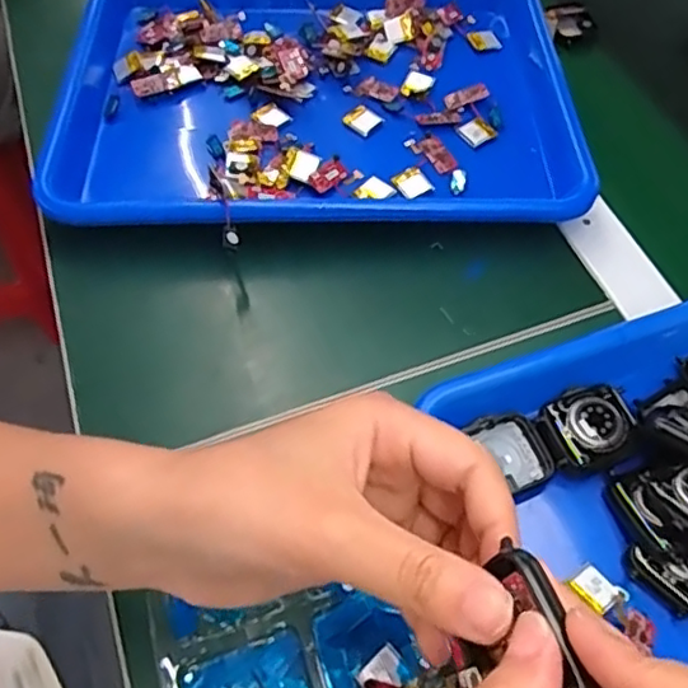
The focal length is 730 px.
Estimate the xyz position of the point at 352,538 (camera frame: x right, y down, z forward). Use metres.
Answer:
(0.003, 0.053, 0.209)

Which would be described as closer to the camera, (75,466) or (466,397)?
(75,466)

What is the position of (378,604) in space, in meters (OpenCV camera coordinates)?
(0.015, 0.108, 0.321)

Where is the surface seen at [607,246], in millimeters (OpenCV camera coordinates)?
(165, -62, 443)

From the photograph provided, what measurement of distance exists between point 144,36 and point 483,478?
1.419ft

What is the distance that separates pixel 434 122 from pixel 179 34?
195 millimetres

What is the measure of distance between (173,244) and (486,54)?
0.27m

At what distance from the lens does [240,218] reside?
406 mm

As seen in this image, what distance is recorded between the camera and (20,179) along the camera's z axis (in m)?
1.00

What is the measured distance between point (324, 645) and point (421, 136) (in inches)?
11.87

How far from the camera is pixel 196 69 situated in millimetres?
489

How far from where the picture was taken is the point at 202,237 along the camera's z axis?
43.2 centimetres

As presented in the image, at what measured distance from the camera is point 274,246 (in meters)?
0.44

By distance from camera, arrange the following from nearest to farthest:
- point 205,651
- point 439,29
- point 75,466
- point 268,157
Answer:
point 75,466 → point 205,651 → point 268,157 → point 439,29

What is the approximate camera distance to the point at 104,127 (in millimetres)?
460

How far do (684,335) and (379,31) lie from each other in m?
0.31

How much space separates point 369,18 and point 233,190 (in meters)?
0.20

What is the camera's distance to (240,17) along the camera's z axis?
20.07 inches

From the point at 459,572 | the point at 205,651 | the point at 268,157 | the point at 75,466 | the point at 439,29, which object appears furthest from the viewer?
the point at 439,29

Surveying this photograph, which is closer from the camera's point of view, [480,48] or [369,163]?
[369,163]

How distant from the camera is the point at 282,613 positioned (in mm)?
322

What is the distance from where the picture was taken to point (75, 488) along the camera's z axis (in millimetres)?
250

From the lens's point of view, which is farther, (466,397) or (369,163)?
(369,163)
